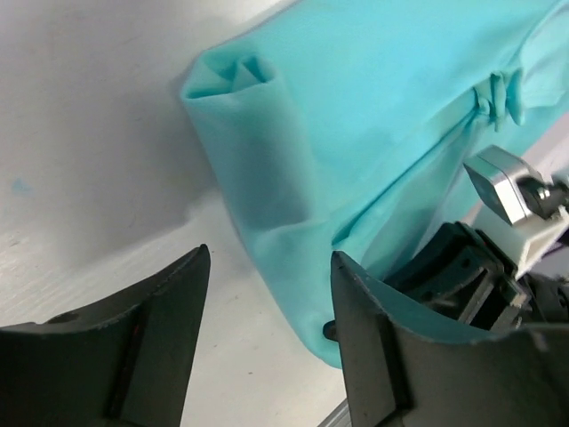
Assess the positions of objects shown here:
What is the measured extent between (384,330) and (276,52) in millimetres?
124

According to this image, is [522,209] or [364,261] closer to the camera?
[522,209]

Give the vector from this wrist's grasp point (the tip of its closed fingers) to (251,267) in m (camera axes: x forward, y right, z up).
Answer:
(0.055, -0.013, -0.013)

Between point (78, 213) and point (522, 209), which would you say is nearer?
point (78, 213)

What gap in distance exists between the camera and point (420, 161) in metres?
0.253

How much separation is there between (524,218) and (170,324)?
0.212 m

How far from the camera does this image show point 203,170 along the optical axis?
158 millimetres

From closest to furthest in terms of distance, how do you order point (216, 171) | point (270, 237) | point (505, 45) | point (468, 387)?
point (468, 387)
point (216, 171)
point (270, 237)
point (505, 45)

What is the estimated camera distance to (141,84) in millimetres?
128

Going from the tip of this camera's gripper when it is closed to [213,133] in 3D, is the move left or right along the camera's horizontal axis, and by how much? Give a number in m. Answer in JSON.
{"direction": "left", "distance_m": 0.022}

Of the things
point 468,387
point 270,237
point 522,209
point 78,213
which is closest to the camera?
point 468,387

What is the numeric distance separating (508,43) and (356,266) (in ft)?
0.713

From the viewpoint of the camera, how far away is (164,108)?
136 millimetres

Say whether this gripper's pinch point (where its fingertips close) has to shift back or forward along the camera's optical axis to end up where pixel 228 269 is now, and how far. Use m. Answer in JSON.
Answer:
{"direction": "forward", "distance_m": 0.045}

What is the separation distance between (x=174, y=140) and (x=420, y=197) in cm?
19.7

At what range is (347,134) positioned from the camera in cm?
19.5

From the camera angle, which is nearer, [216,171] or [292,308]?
[216,171]

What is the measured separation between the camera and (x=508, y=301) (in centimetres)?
20.6

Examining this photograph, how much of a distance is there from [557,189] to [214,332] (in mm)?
219

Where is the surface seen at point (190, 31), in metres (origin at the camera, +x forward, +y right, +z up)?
(0.130, -0.035, 0.069)

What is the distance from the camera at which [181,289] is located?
110 mm

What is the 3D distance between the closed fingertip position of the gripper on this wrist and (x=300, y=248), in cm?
4.5

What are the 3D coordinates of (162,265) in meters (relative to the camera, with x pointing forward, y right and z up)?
(0.167, -0.058, -0.024)

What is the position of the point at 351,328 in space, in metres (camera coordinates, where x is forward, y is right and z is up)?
(0.106, 0.021, -0.034)

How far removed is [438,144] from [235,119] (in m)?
0.181

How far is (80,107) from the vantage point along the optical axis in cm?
12.0

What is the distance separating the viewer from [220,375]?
23.1 cm
